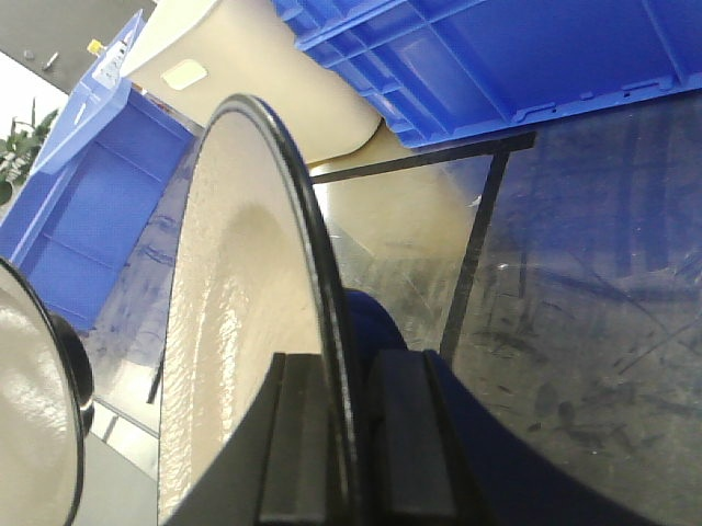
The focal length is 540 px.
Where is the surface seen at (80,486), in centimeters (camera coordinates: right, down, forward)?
(-17.4, 15.6, 35.6)

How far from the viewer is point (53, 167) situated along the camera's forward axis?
0.972 metres

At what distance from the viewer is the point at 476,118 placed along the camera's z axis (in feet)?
1.672

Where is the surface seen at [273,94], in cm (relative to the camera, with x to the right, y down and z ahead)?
(-8.1, -16.4, 58.6)

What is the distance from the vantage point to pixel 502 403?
0.366m

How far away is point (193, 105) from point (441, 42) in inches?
13.20

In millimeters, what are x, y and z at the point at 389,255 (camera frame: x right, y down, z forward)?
(40, 9, 522)

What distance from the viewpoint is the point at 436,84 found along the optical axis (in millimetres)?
487

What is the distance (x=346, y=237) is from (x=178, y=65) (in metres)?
0.251

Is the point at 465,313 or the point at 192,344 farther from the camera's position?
the point at 465,313

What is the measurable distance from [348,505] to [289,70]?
1.738ft

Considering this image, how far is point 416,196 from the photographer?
54.0 cm

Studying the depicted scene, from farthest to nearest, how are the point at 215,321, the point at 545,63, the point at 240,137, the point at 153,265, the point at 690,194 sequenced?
the point at 153,265 → the point at 545,63 → the point at 690,194 → the point at 215,321 → the point at 240,137

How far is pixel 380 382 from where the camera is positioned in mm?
105

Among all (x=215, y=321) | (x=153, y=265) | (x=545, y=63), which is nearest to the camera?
(x=215, y=321)

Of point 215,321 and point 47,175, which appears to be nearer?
point 215,321

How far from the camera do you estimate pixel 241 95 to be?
14.1 centimetres

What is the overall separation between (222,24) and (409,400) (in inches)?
18.94

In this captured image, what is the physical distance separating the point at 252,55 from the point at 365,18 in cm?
15.1

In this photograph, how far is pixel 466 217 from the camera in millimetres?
478

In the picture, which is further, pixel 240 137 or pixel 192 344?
pixel 192 344

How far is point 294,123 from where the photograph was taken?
0.628m

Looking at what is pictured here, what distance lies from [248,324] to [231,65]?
15.81 inches
